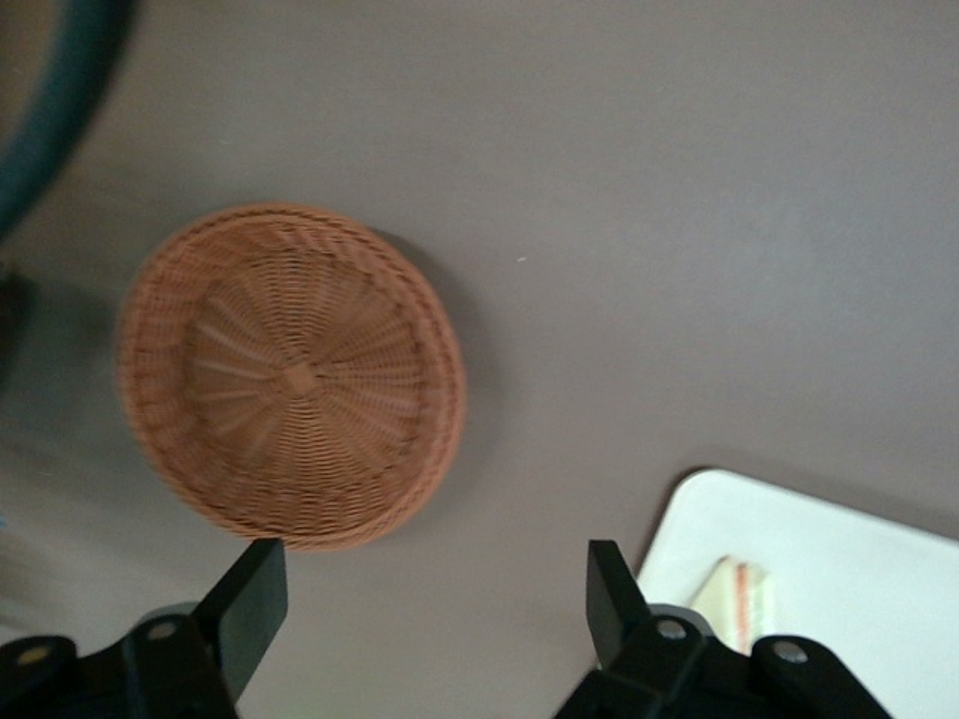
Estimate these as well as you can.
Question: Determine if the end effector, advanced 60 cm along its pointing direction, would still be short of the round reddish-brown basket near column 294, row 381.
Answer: No.

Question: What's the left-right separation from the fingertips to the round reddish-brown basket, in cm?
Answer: Left 15.2 cm.

